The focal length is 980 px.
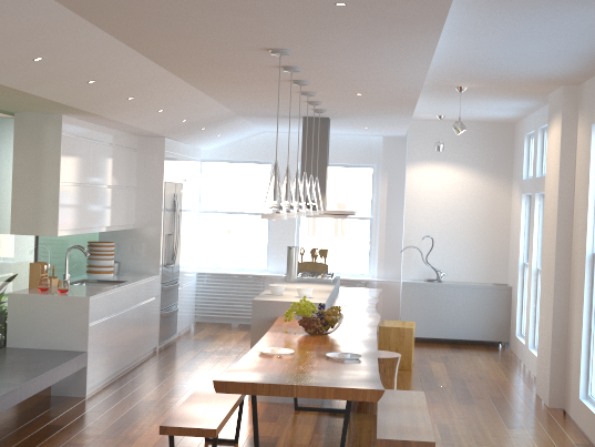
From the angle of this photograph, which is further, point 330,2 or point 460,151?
point 460,151

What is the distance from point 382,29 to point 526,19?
3.29ft

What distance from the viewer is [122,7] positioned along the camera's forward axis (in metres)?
4.62

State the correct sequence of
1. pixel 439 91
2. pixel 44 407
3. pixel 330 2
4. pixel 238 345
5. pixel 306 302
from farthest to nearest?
1. pixel 238 345
2. pixel 439 91
3. pixel 44 407
4. pixel 306 302
5. pixel 330 2

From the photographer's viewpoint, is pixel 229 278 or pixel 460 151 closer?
pixel 460 151

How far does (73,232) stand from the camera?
8395mm

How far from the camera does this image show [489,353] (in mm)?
11223

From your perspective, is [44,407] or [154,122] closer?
[44,407]

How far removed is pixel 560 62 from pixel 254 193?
6.62 m

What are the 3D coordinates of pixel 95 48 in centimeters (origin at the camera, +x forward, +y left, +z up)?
(565, 116, 100)

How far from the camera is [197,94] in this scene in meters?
8.29

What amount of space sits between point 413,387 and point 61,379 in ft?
10.2

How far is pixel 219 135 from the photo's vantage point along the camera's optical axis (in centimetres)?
1166

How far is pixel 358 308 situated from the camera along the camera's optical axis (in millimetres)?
8825

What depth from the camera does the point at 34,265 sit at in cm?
839

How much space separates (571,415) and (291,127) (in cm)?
518

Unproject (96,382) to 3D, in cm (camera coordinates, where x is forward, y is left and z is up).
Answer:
(822, 167, -132)

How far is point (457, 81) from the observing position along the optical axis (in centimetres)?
824

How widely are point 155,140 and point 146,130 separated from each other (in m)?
0.94

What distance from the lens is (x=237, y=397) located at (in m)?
6.26

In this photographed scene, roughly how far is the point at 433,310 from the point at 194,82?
532 centimetres

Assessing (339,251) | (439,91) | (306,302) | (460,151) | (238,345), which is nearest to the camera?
(306,302)

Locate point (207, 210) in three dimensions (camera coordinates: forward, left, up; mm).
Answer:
(13116, 1196, 177)
